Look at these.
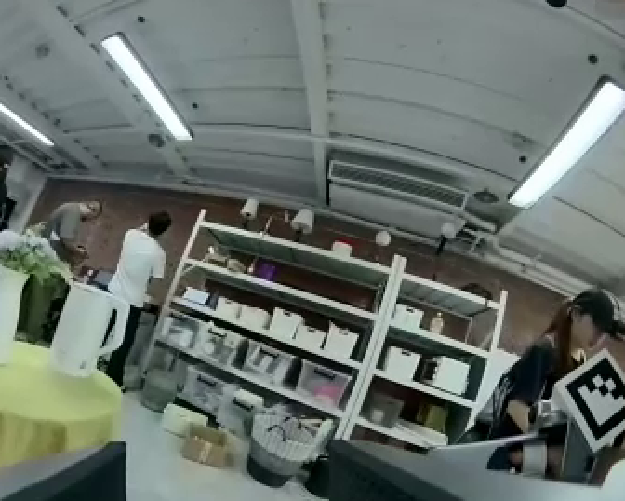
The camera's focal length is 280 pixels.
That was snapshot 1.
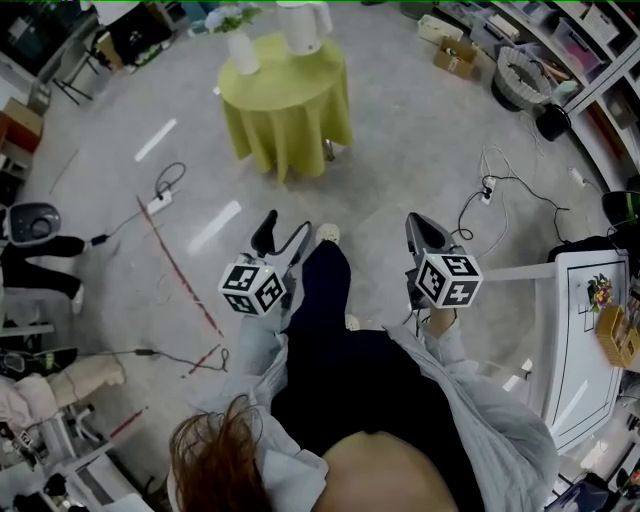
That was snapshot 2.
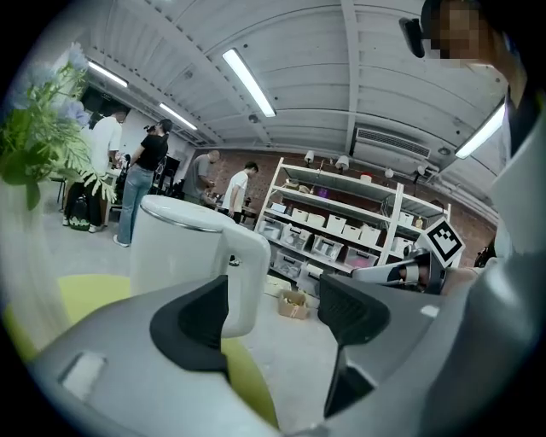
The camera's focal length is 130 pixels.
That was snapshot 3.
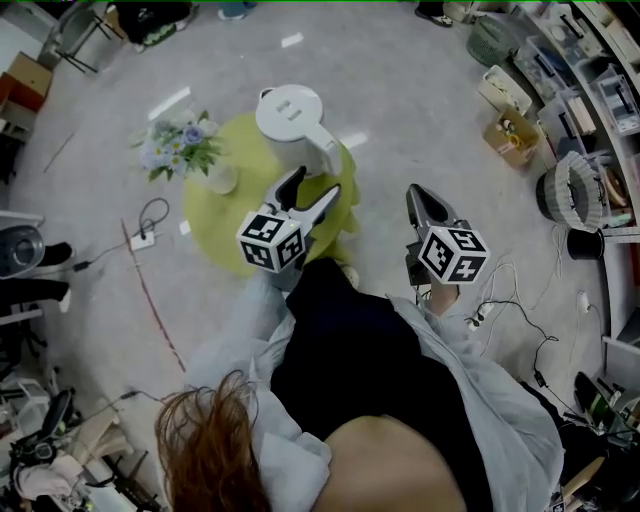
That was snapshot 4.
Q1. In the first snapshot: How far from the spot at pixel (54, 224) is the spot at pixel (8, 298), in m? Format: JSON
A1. {"result_m": 2.21}

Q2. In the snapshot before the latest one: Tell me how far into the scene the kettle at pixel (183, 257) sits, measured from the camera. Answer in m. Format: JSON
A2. {"result_m": 0.11}

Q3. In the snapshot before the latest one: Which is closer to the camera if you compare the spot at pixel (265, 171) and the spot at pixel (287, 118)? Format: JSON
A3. {"result": "spot at pixel (287, 118)"}

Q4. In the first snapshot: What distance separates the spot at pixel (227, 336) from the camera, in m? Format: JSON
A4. {"result_m": 2.19}

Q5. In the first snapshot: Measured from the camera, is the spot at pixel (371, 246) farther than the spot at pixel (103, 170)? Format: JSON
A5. {"result": false}

